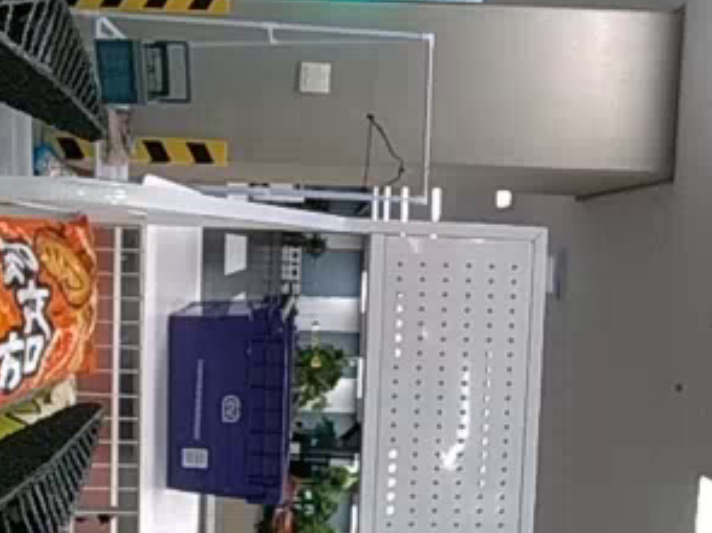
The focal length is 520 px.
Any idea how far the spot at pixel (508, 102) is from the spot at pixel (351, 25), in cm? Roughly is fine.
about 72 centimetres
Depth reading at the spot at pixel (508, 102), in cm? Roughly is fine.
about 222 centimetres
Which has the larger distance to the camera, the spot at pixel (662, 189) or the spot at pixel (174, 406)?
the spot at pixel (662, 189)
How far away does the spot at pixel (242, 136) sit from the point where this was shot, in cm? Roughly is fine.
about 219 centimetres
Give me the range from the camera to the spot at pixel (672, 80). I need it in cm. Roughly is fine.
about 226 centimetres
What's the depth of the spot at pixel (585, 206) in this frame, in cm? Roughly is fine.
about 300 centimetres
